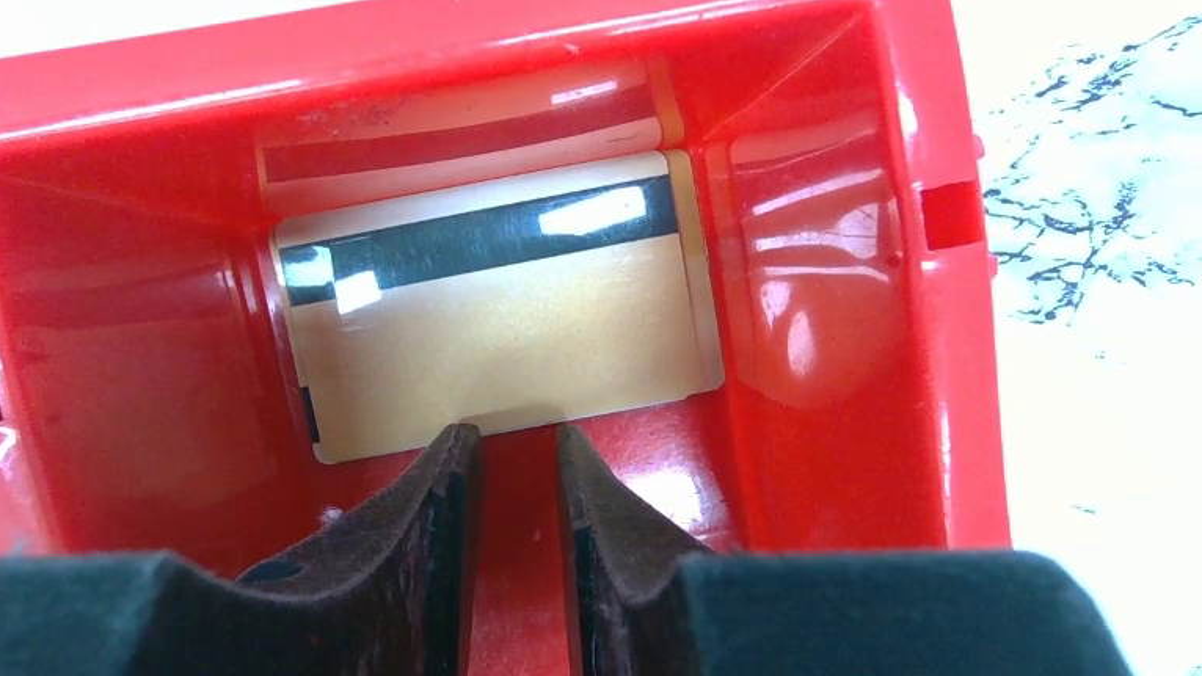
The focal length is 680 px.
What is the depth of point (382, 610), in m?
0.063
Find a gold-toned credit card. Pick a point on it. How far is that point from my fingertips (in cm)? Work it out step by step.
Where the fingertips would meet: pixel (516, 440), depth ≈ 14.9 cm
Gold-toned credit card: pixel (501, 309), depth ≈ 15.1 cm
Ahead = object depth - fingertip depth = 15.1 - 14.9 = 0.2 cm
Right of the fingertips ≈ -0.4 cm
Down from the fingertips ≈ -2.9 cm
Distance = √(ahead² + right² + down²) = √(0.2² + (-0.4)² + (-2.9)²) = 2.9 cm
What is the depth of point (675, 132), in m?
0.134
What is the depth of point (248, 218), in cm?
13.3
